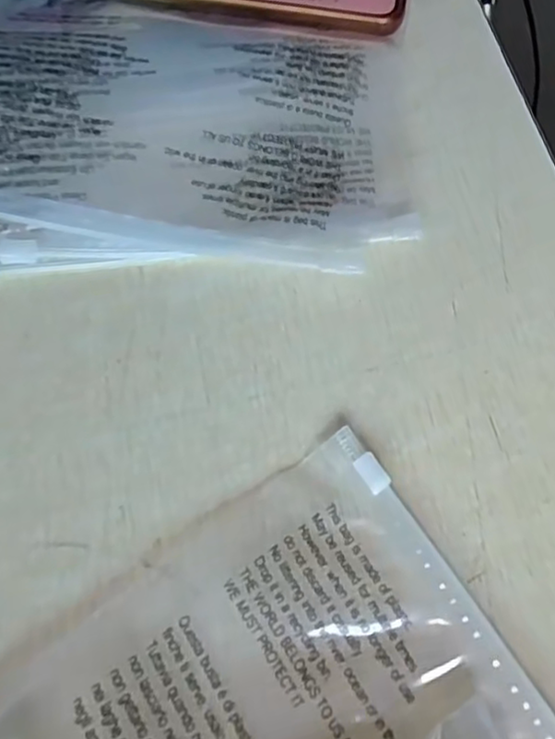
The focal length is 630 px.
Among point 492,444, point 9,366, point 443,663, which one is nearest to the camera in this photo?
point 443,663

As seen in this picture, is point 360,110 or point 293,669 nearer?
point 293,669

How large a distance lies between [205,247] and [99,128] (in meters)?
0.061

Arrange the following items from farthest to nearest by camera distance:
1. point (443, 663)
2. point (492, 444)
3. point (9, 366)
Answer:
point (9, 366), point (492, 444), point (443, 663)

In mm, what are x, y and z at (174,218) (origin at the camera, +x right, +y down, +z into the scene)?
(-36, -58, 232)

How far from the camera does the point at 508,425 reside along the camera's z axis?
21.0 cm

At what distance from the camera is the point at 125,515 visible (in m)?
0.215

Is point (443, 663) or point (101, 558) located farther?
point (101, 558)

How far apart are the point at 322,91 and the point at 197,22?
0.228 feet

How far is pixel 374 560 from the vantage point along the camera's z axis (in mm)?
199

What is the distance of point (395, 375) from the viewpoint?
218mm

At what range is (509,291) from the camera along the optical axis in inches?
8.80

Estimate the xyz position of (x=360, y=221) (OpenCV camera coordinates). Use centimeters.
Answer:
(3.2, -5.7, 22.8)

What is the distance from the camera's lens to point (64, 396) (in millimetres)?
228

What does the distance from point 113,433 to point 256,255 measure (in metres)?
0.074

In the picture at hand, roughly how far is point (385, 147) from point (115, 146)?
10.4 cm

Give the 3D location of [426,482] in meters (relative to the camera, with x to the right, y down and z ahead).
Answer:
(0.049, 0.033, 0.208)

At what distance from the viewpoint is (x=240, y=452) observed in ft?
0.712

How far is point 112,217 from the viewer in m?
0.232

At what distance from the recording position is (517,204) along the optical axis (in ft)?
0.758

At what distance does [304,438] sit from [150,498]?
0.050 m

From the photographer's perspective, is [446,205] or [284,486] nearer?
[284,486]

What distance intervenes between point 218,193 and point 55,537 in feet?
0.401
